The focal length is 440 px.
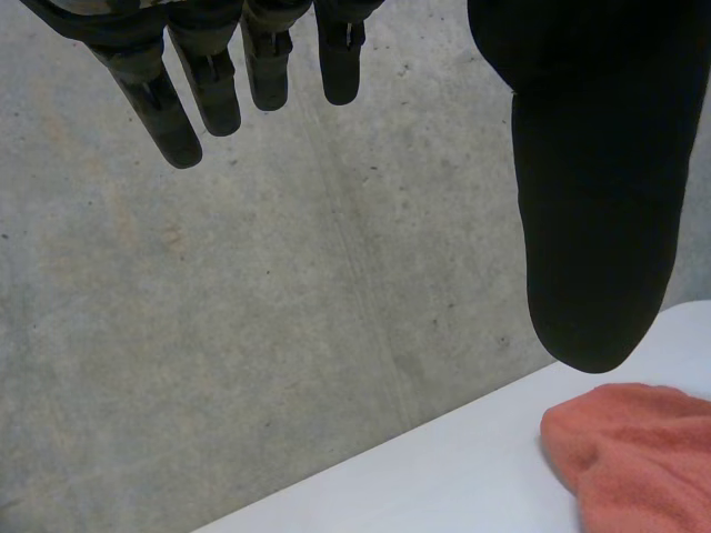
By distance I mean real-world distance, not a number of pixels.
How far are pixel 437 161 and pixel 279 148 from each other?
0.264 meters

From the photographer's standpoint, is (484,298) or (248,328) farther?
(484,298)

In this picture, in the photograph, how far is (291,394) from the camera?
0.663m

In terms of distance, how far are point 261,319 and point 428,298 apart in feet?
0.897

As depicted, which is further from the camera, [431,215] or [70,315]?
[431,215]

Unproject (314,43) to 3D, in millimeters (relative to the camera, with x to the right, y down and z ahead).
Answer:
(-65, -356, 682)

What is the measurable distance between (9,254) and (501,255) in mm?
738

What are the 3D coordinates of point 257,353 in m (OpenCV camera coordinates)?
(-0.148, 0.125, 0.650)

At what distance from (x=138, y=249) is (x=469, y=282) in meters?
0.522

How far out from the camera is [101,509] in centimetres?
58.9

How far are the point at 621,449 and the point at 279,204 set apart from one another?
52.3 centimetres

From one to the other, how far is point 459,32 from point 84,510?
3.060ft

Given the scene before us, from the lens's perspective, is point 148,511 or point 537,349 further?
point 537,349

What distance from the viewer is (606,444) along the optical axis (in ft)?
1.417

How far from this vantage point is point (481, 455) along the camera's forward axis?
578 millimetres

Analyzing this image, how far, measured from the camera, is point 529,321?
782mm

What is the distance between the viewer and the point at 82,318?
586 millimetres

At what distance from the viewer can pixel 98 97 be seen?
1.949 feet

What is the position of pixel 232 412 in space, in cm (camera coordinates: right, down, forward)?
(-18.2, 21.0, 63.9)

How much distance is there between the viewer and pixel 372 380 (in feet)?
2.295

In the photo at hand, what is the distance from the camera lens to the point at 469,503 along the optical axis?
491 millimetres
